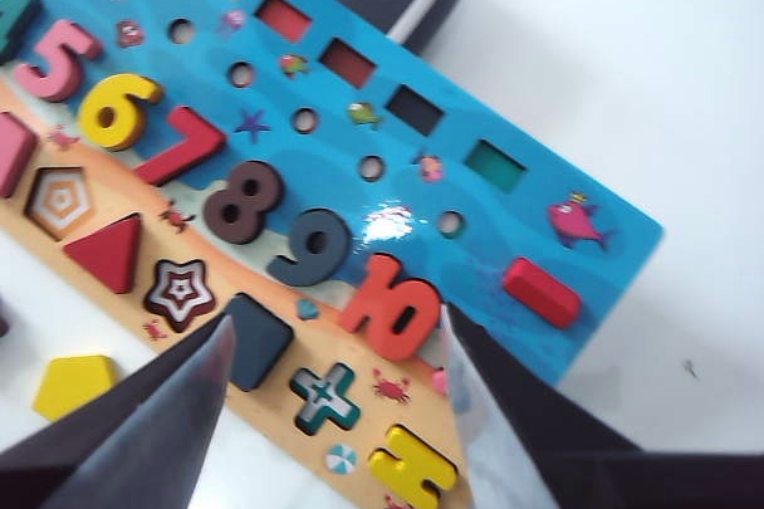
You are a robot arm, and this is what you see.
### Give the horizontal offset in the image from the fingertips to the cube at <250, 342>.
Left 4.4 cm.

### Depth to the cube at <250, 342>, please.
25.5 cm.

